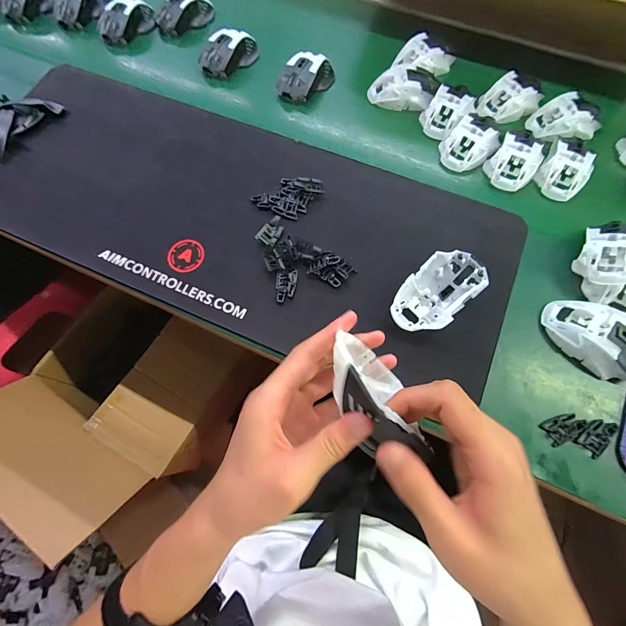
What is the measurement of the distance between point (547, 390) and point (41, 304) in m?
0.981

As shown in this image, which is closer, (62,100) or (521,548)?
(521,548)

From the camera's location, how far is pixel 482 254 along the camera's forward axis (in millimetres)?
427

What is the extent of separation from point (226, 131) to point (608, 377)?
0.602 m

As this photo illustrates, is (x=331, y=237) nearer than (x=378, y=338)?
No

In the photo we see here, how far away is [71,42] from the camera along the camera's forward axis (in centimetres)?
65.2

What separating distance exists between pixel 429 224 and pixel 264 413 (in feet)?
1.159

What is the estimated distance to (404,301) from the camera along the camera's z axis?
403mm

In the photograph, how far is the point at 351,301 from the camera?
42.2 cm

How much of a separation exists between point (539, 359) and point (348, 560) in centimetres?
31.7

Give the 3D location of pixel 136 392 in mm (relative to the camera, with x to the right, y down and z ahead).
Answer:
(-369, 166, 703)

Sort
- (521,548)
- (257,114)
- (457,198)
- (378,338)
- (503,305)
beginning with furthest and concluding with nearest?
(257,114), (457,198), (503,305), (378,338), (521,548)

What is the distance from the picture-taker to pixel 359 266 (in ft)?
1.423

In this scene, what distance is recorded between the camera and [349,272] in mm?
427

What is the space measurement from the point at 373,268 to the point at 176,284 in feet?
0.843

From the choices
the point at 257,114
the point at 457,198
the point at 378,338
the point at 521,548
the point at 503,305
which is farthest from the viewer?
the point at 257,114

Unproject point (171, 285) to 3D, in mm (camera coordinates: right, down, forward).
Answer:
(-183, -36, 434)

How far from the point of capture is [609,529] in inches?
40.88

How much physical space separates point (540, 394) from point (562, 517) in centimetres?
90.8

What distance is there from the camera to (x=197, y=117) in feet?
1.739

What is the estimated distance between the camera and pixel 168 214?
0.468 meters

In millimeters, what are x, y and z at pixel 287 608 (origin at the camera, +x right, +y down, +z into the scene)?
(-23, 265, 300)

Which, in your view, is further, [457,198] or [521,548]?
[457,198]
